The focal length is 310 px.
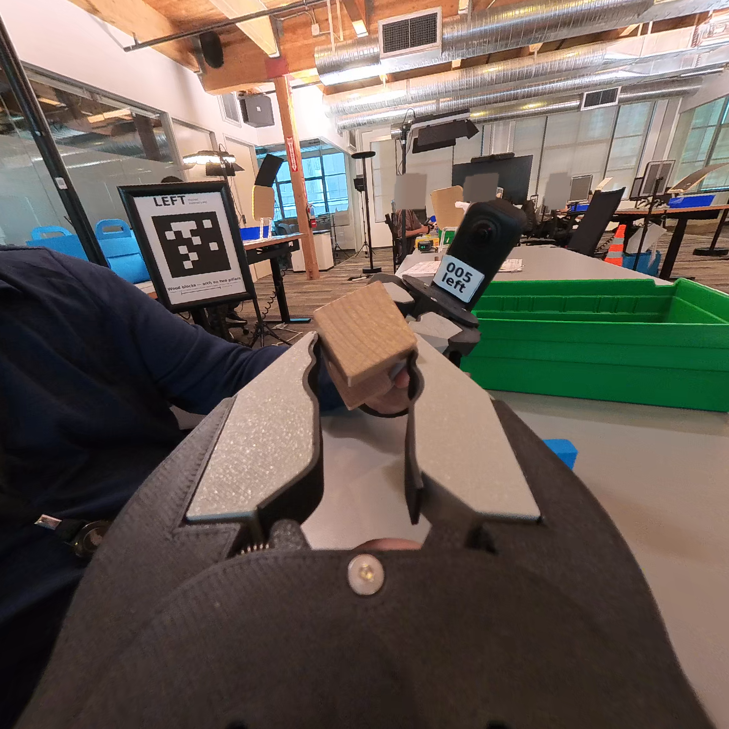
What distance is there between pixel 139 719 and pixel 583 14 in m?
5.380

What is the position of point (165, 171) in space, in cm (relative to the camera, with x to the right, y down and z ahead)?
(-270.2, -262.0, 415.8)

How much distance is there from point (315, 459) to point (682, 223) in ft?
16.258

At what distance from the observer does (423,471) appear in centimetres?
7.2

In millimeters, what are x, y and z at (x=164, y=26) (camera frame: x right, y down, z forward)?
(-2362, -4006, 3620)

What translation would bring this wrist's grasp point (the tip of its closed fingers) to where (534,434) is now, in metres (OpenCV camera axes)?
(0.045, 0.033, -0.071)

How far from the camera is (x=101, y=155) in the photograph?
354.0 cm

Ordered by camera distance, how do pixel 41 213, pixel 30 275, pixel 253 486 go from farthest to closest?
pixel 41 213
pixel 30 275
pixel 253 486

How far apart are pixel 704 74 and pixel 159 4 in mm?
7998

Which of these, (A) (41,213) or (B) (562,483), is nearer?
(B) (562,483)

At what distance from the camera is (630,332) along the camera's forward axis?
1.026 feet

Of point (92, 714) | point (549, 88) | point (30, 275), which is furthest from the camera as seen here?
point (549, 88)

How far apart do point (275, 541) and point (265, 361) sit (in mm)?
381

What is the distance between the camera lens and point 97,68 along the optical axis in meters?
3.127

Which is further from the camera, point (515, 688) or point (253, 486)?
point (253, 486)

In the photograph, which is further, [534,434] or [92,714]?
[534,434]

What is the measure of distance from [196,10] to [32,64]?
1.998 meters

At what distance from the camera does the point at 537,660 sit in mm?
41

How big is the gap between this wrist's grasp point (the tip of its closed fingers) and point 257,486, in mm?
97

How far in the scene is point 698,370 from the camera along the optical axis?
0.313 meters

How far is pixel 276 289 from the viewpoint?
3.057 meters

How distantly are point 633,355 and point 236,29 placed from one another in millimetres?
5859

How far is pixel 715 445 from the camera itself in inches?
11.42

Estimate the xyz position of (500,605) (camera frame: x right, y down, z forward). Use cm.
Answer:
(2.1, 3.6, 4.6)

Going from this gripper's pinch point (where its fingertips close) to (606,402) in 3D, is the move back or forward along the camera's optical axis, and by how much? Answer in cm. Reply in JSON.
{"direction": "forward", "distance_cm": 21.0}

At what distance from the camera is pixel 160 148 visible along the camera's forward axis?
408.7 centimetres

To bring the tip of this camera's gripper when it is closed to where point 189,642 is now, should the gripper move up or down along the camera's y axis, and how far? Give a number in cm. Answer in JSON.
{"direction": "down", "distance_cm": 5.3}
